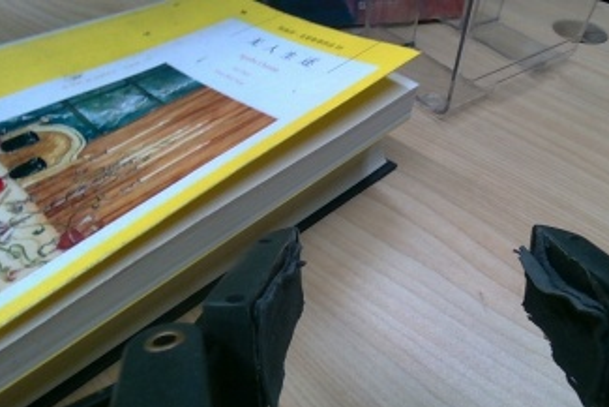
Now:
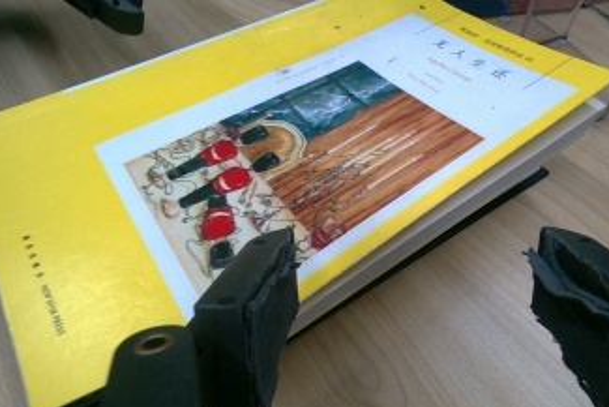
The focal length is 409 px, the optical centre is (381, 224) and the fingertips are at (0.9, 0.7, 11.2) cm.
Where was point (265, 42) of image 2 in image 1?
[57, 50]
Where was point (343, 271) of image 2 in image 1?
[85, 271]
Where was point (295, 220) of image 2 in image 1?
[45, 223]
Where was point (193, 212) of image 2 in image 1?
out of view
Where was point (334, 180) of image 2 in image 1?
[105, 178]
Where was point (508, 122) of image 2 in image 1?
[305, 102]
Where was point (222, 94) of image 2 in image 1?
out of view
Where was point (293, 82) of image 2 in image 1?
[83, 87]
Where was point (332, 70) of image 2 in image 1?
[133, 73]
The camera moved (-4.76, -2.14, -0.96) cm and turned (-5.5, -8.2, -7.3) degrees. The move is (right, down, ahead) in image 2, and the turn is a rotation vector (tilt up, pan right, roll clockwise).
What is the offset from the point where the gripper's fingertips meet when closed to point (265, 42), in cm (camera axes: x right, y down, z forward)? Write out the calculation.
Same point in image 1: (57, 50)
Lens distortion: small
Without the rotation = (57, 50) rotated by (5.5, 8.2, 7.3) degrees = (155, -15)
Shift in x = 155 - 265 = -110 px
Pixels from centre = 155 - 381 = -226 px
Depth = (focal length * move right - pixels from centre * move ahead) / shift = (409 * (-4.76) - (-226) * (-0.96)) / (-110) = (-1946.84 - 216.96) / (-110) = -2163.8 / (-110) = 19.7 cm
Right of the camera = (x - centre x) * depth / focal length = (265 - 381) * 19.7 / 409 = -5.6 cm
Down from the camera = (y - centre y) * depth / focal length = (42 - 224) * 19.7 / 409 = -8.8 cm
Offset = (right, down, depth) - fingertips = (-5.6, -8.8, 19.7) - (0.9, 0.7, 11.2) = (-6.5, -9.5, 8.5) cm
Between the fingers? no
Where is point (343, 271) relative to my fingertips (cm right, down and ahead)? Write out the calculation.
Same point in image 1: (85, 271)
Lens distortion: small
Without the rotation = (85, 271) rotated by (5.5, 8.2, 7.3) degrees = (166, 198)
Shift in x = 166 - 343 = -177 px
Pixels from centre = 166 - 381 = -215 px
Depth = (focal length * move right - pixels from centre * move ahead) / shift = (409 * (-4.76) - (-215) * (-0.96)) / (-177) = (-1946.84 - 206.4) / (-177) = -2153.24 / (-177) = 12.2 cm
Right of the camera = (x - centre x) * depth / focal length = (343 - 381) * 12.2 / 409 = -1.1 cm
Down from the camera = (y - centre y) * depth / focal length = (271 - 224) * 12.2 / 409 = 1.4 cm
Offset = (right, down, depth) - fingertips = (-1.1, 1.4, 12.2) - (0.9, 0.7, 11.2) = (-2.0, 0.7, 1.0) cm
Between the fingers? maybe
